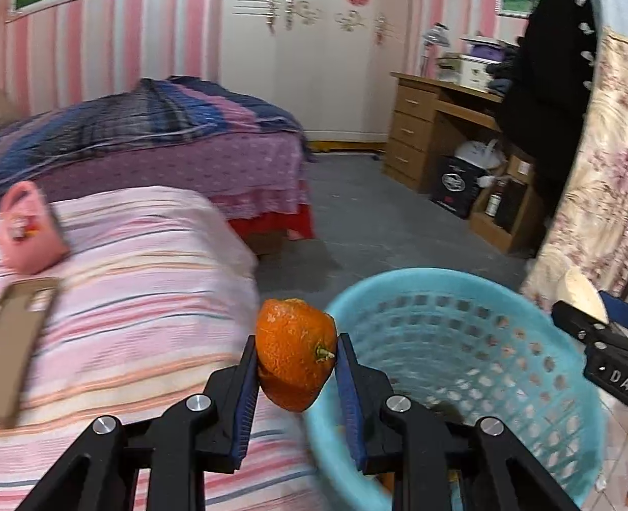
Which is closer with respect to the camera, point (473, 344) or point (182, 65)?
point (473, 344)

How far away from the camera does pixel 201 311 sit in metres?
0.220

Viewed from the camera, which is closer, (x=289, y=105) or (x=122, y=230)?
(x=122, y=230)

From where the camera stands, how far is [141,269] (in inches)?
9.57

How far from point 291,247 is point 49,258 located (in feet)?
3.389

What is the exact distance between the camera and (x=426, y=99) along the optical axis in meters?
1.667

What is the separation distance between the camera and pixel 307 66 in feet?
6.716

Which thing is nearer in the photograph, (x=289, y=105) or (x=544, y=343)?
(x=544, y=343)

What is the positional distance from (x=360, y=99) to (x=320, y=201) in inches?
50.43

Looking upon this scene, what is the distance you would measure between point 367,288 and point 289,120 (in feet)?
2.534

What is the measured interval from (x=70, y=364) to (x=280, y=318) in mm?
165

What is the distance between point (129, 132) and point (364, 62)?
213.4cm

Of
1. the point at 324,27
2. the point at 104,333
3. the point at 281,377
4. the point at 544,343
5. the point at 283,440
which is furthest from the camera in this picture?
the point at 324,27

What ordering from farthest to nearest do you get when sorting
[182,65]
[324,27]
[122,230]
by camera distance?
[182,65] > [324,27] > [122,230]

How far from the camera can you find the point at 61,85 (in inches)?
66.26

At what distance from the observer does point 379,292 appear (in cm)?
26.6

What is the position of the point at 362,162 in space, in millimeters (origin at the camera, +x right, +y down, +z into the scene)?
(375, -716, 2347)

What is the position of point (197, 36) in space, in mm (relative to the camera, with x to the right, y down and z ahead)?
(-942, -1854, 2047)

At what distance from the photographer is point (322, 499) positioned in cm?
13.0

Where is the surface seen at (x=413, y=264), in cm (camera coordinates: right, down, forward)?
(40.3, 3.5, 123.1)

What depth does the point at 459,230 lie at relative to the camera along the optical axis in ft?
5.091

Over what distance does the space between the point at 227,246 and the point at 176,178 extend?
0.441m

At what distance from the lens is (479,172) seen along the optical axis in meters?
1.577
